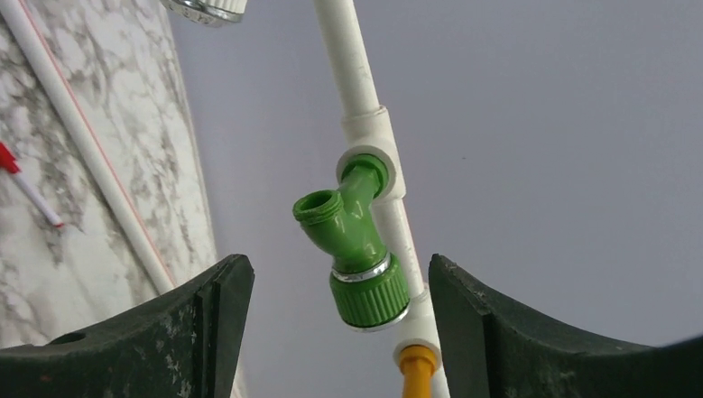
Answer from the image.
the green faucet @ (356, 237) depth value:
170 mm
range the red-tipped stick @ (37, 199) to pixel (441, 267):
473 mm
closest between the red-tipped stick @ (37, 199) and pixel (222, 257):
the red-tipped stick @ (37, 199)
d(pixel (264, 89), the green faucet @ (356, 237)):
653 mm
Euclidean pixel (383, 231)–pixel (472, 371):
197 mm
pixel (441, 267) depth from viewpoint:
129 mm
point-to-point distance pixel (581, 156)–pixel (222, 257):
663 mm
